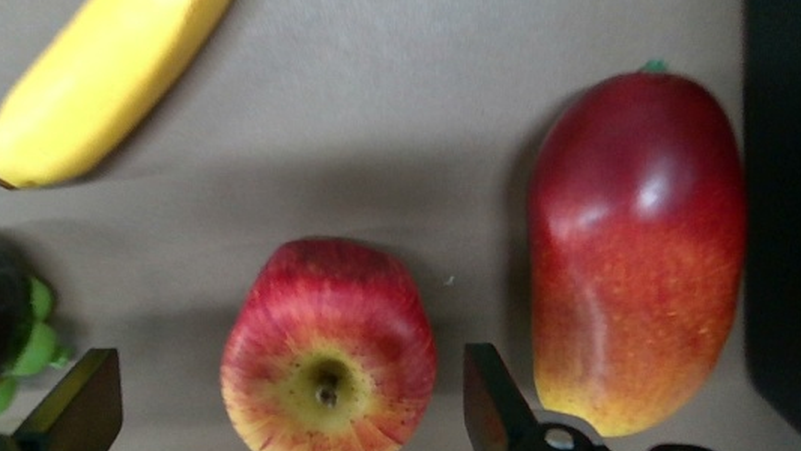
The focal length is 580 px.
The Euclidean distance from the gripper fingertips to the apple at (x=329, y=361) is 0.011 m.
